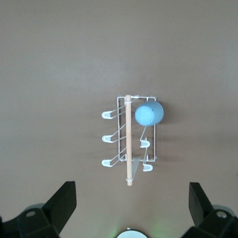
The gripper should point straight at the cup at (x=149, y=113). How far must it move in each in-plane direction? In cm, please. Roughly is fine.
2 centimeters right, 5 centimeters up
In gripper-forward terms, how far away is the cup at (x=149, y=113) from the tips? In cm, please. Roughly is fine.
35 centimeters
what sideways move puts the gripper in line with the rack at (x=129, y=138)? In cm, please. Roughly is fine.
3 centimeters left
